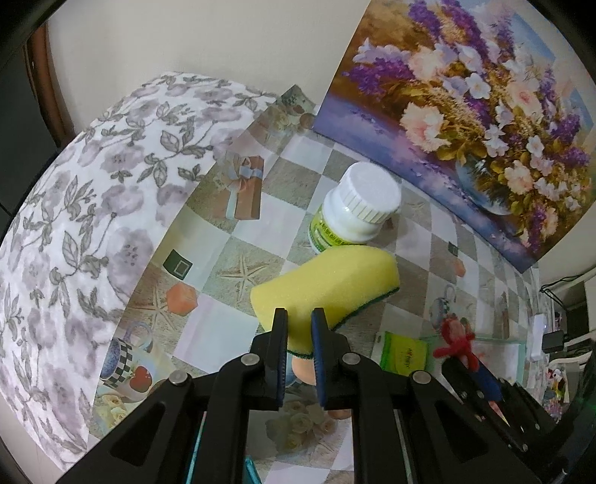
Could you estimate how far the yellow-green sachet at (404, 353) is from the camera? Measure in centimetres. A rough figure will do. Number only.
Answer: 20
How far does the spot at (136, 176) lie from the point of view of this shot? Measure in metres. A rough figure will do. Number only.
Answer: 0.23
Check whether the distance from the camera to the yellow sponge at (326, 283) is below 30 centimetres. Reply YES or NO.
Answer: YES
